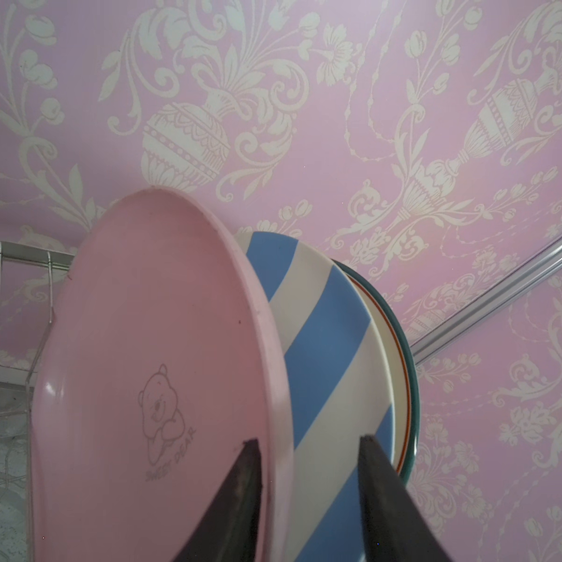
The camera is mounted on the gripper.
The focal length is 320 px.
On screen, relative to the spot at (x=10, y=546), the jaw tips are higher.
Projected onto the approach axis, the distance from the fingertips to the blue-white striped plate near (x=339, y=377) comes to 6 cm.
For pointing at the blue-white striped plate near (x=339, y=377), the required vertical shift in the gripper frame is down.
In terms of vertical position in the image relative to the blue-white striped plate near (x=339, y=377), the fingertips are further down.
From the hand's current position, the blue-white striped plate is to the right.
